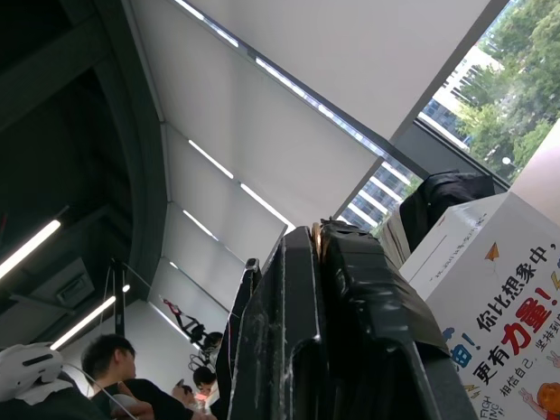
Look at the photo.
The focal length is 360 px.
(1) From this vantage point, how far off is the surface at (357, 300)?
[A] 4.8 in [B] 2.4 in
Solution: [B]
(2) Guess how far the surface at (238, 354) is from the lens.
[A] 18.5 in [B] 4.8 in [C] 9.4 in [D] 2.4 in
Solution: [D]
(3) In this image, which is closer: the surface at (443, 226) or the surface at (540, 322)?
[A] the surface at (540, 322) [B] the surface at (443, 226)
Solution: [A]
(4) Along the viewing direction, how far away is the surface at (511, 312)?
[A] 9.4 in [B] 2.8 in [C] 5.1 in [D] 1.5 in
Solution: [A]
